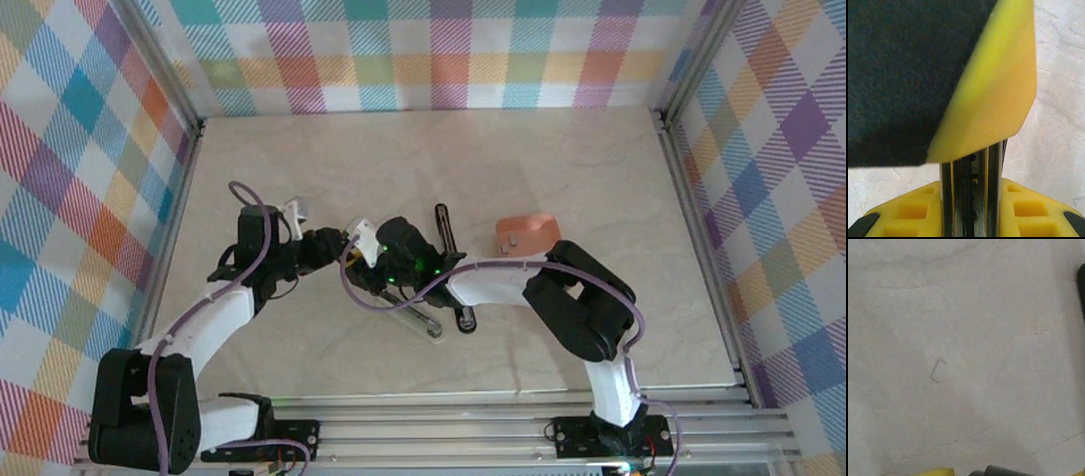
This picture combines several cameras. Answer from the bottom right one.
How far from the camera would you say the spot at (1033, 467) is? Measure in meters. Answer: 0.248
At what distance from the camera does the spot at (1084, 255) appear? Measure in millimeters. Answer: 322
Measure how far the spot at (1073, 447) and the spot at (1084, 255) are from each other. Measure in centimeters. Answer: 16.6
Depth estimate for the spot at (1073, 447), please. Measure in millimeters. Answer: 273
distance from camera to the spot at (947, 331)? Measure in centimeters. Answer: 22.7
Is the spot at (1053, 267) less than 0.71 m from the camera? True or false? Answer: true
